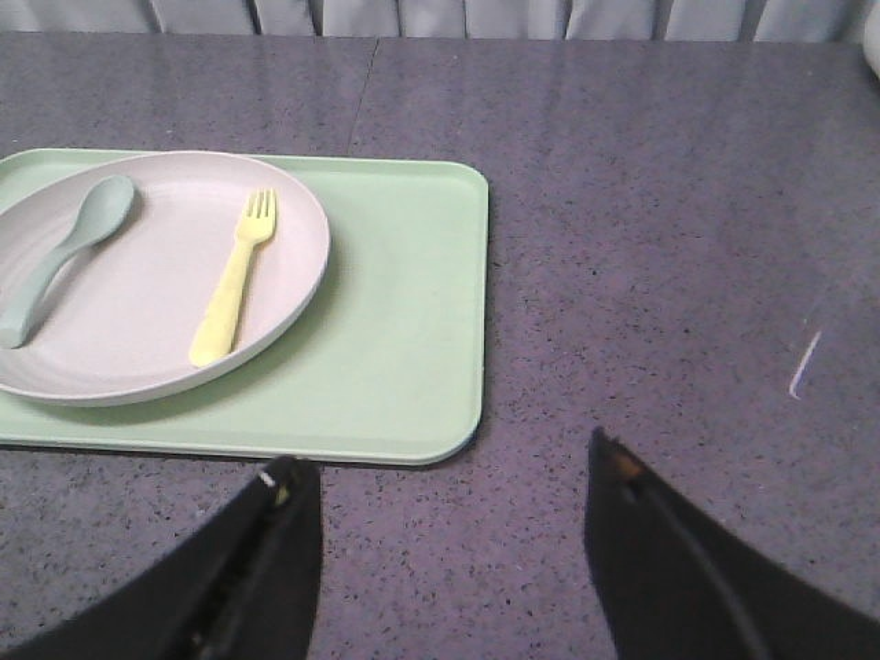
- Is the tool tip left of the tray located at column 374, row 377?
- no
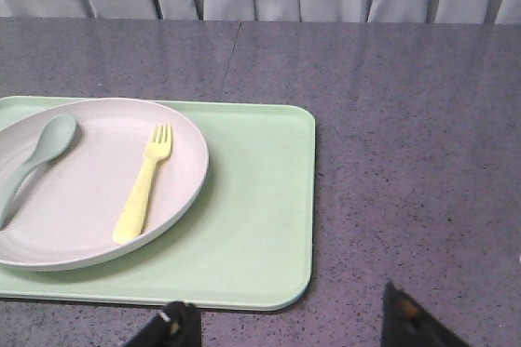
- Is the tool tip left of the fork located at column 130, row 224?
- no
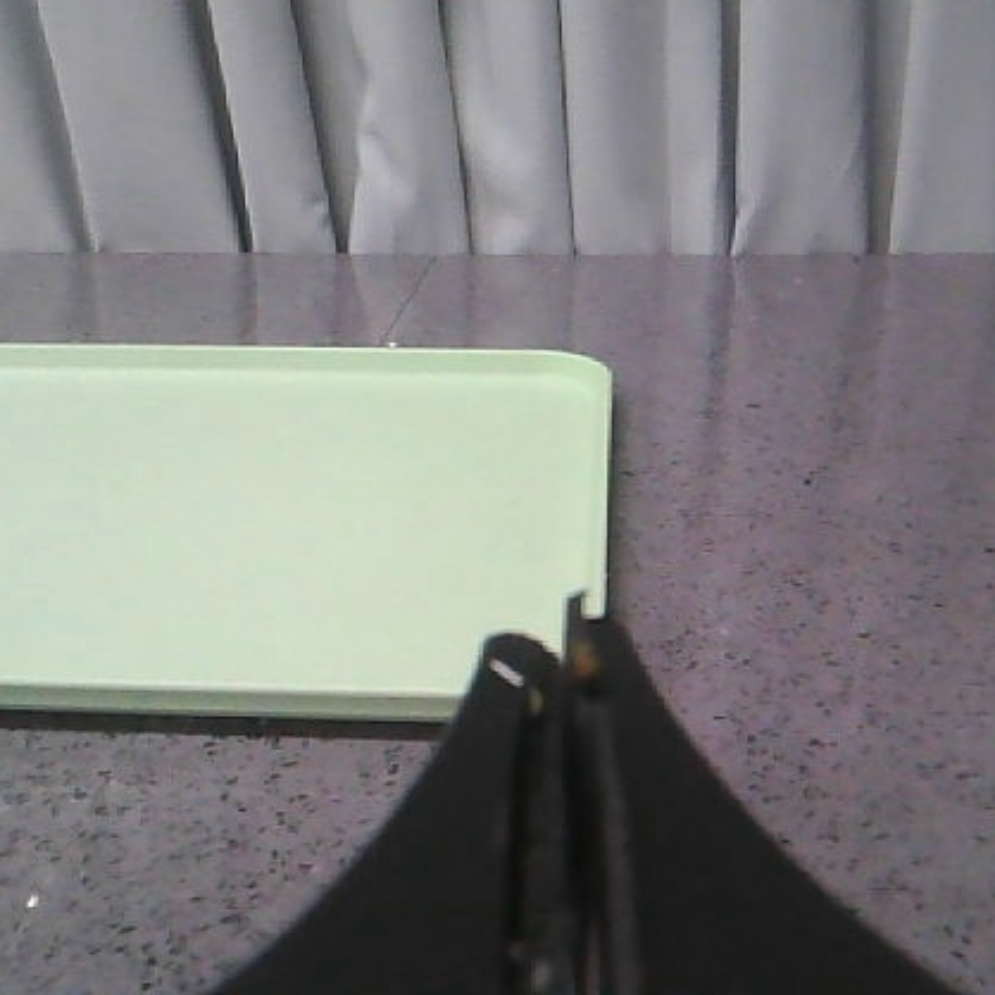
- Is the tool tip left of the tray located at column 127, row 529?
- no
